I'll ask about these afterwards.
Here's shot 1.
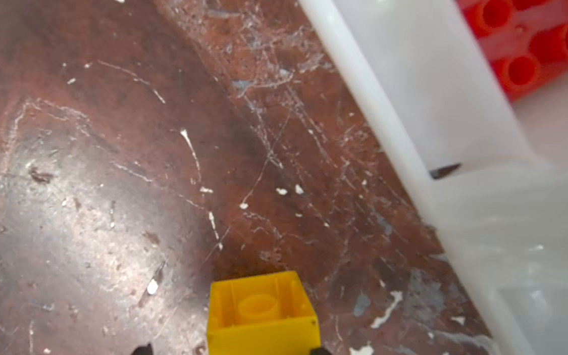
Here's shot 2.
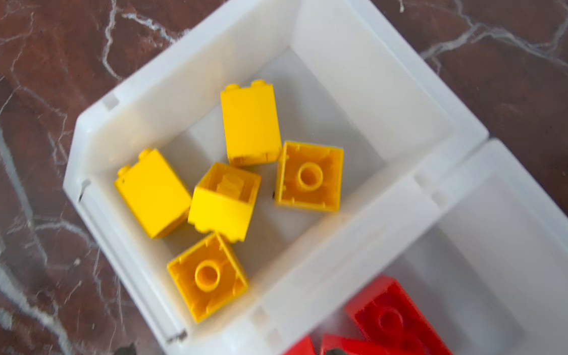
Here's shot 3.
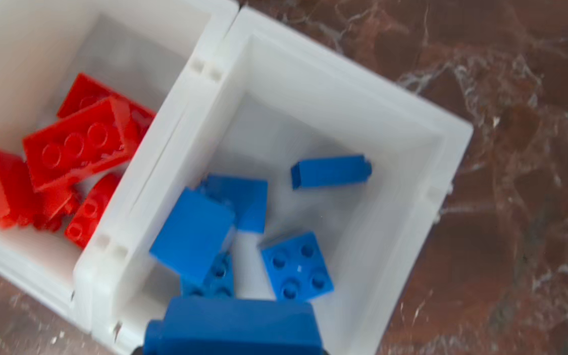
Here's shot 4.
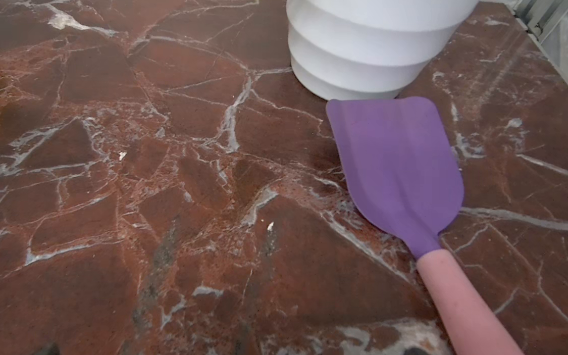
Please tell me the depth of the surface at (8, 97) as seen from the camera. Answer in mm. 213
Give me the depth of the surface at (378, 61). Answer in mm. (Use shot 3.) 255
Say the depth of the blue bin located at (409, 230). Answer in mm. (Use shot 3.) 163
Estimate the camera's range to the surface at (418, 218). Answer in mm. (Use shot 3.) 164
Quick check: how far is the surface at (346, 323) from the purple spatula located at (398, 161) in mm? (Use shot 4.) 96
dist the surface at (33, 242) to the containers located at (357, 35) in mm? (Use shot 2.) 232
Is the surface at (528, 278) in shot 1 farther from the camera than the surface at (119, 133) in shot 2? no
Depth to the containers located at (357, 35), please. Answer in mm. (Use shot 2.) 173
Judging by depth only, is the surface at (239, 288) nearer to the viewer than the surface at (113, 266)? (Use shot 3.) no
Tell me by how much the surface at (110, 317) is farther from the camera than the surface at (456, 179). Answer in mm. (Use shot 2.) 47
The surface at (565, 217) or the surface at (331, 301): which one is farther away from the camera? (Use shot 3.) surface at (565, 217)
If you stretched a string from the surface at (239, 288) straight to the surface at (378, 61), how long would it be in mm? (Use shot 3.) 176
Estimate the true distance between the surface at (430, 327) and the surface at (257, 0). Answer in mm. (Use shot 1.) 128
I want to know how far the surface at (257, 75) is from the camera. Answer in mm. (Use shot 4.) 272
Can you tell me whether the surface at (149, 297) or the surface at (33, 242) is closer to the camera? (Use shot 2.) surface at (149, 297)
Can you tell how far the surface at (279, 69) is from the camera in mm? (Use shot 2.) 238
